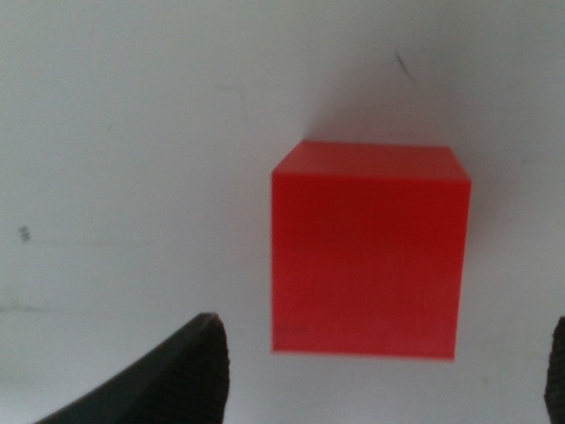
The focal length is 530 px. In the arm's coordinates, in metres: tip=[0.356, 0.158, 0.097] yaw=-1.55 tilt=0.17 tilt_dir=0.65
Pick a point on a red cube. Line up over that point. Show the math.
Red cube: at (371, 199)
Where the gripper would land: (393, 307)
Offset right in the image ≈ -0.006 m
Offset up in the image ≈ 0.029 m
Image right, in the arm's axes = (cos(yaw), sin(yaw)) = (cos(-1.55), sin(-1.55)) = (0.021, -1.000)
Image up, in the arm's axes = (-sin(yaw), cos(yaw)) = (1.000, 0.021)
Move = offset right × image right + offset up × image up = -0.006 × (0.021, -1.000) + 0.029 × (1.000, 0.021) = (0.029, 0.007) m
Goal = tip + move = (0.356, 0.158) + (0.029, 0.007) = (0.385, 0.165) m
Length of the move = √(0.029² + 0.007²) = 0.030 m
Lined up before moving (within 0.02 m)? 0.030 ≥ 0.02, so no
